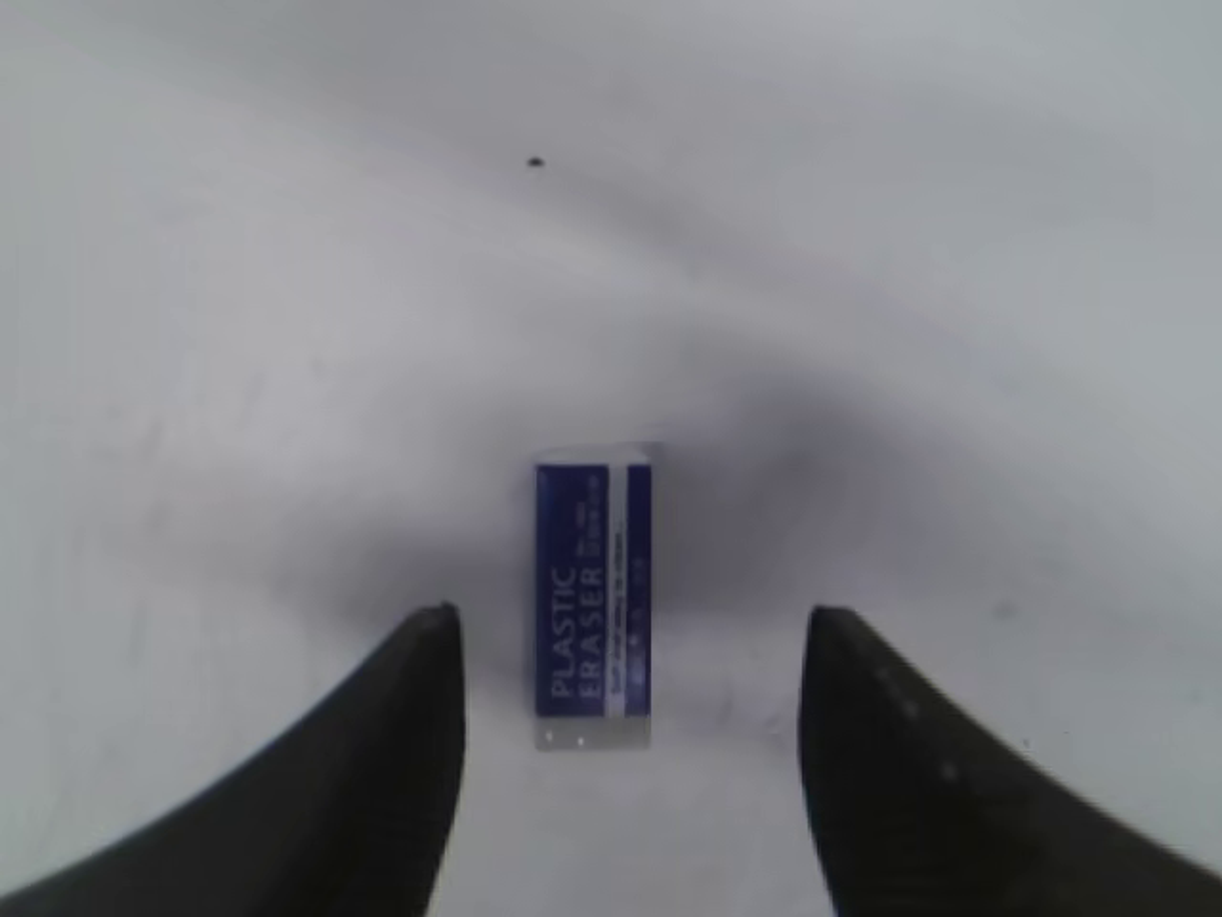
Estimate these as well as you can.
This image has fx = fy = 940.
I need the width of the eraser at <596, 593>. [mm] 19
